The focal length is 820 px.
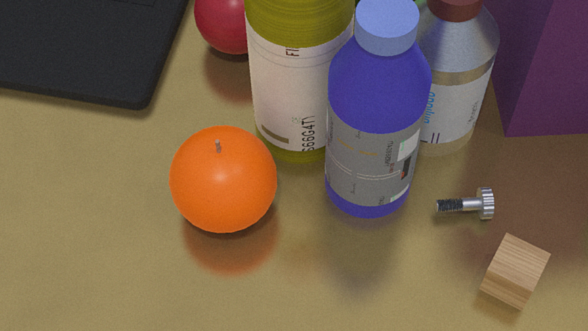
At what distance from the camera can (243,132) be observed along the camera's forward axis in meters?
0.473

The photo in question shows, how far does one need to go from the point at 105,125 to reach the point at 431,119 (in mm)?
212

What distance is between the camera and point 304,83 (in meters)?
0.453

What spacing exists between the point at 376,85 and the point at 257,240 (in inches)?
5.43

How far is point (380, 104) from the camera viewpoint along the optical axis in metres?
0.408

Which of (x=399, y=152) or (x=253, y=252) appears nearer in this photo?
(x=399, y=152)

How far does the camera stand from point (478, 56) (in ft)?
1.485

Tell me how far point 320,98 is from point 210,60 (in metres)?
0.129

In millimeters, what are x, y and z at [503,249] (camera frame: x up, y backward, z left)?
(-47, -458, -116)

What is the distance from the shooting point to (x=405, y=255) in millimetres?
487

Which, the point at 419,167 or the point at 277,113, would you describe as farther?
the point at 419,167

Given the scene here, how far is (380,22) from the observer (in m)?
0.385

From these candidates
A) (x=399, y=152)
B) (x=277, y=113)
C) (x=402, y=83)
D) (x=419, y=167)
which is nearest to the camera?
(x=402, y=83)

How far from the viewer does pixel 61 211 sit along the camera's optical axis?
1.659 feet

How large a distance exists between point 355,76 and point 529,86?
0.444 ft

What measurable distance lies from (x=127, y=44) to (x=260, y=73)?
0.141 meters

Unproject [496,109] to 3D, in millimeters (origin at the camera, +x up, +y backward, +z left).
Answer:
(37, -543, -134)

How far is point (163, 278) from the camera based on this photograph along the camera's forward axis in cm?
48.1

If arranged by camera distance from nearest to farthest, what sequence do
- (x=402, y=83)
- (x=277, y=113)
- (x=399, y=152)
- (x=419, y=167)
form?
(x=402, y=83), (x=399, y=152), (x=277, y=113), (x=419, y=167)

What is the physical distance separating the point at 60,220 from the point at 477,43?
26.8 cm

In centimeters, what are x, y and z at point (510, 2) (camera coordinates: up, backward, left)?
(9.9, -50.3, -13.3)

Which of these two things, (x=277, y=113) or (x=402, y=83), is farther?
(x=277, y=113)

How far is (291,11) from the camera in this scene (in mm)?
409
